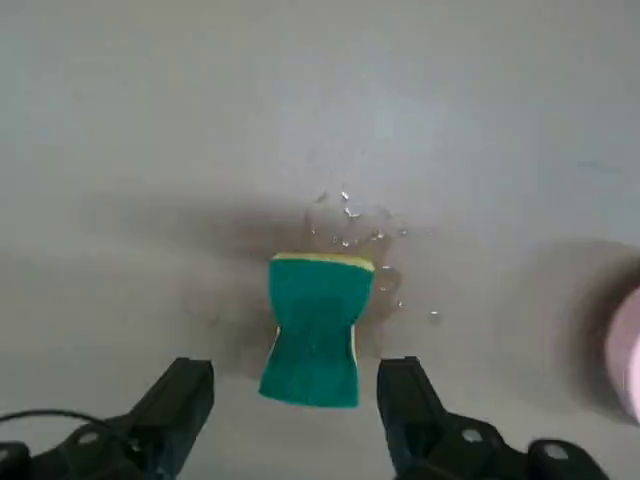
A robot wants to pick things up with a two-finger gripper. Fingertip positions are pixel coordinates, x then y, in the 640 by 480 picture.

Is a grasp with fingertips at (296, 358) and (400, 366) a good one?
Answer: No

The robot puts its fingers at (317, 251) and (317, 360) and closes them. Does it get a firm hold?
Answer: No

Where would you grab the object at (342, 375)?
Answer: [[262, 315], [368, 325]]

